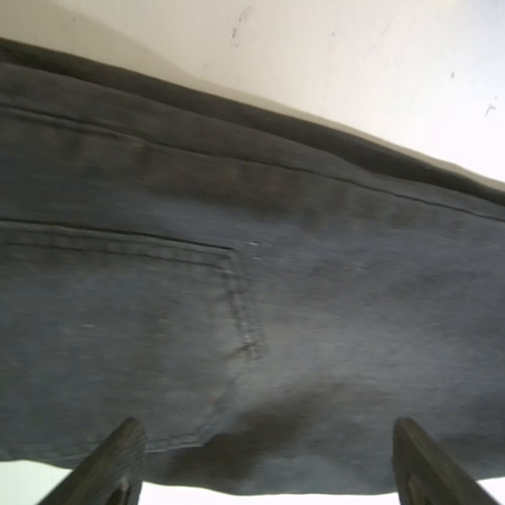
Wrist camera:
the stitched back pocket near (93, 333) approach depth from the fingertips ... 5 cm
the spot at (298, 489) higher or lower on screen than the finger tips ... Lower
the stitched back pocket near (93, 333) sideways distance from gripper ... Left: 8 cm
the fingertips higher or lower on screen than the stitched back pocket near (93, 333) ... Lower
